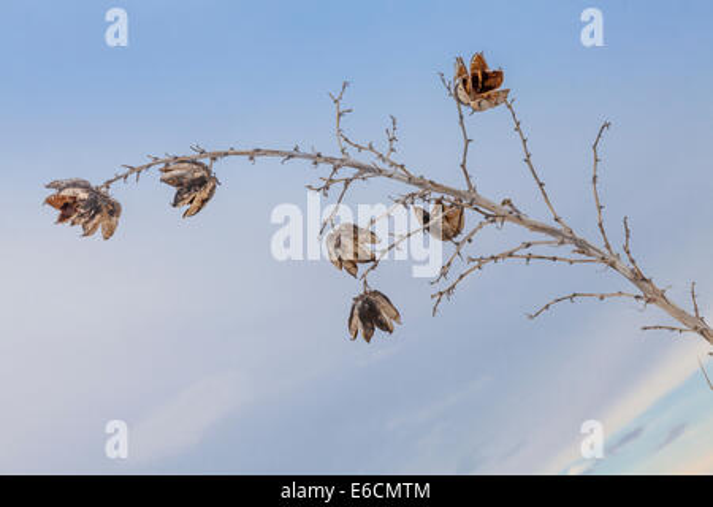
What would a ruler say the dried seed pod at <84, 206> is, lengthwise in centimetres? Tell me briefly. Approximately 4.7 centimetres.
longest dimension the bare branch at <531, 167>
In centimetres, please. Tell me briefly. 8.1 centimetres or so.
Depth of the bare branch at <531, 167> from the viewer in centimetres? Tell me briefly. Depth: 57.9 centimetres.
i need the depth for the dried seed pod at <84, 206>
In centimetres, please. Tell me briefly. It's 60.6 centimetres away.
